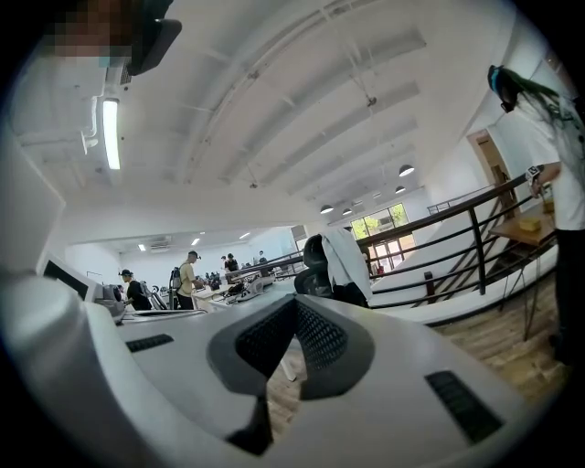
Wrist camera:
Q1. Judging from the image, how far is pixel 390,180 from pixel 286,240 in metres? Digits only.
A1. 6.02

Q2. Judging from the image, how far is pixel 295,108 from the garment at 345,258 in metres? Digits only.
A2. 3.27

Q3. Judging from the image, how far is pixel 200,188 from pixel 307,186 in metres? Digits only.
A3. 4.10

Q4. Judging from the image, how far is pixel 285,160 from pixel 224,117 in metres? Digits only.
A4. 2.66

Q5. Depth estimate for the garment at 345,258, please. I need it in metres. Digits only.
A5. 0.62

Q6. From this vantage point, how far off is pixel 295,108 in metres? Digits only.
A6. 2.39

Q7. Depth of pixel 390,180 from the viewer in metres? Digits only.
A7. 5.84

